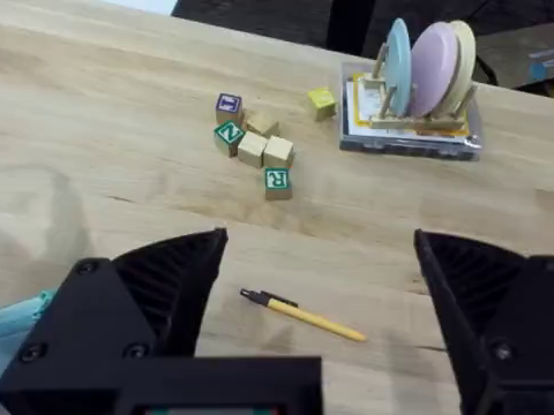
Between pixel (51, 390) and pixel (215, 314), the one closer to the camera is pixel (51, 390).
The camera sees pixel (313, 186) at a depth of 0.544m.
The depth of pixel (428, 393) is 0.435m.
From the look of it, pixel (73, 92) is 0.592m from the camera.
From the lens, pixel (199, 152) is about 0.559m away.
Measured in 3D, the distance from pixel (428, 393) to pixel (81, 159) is 0.488m.
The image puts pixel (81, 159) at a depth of 0.546m.
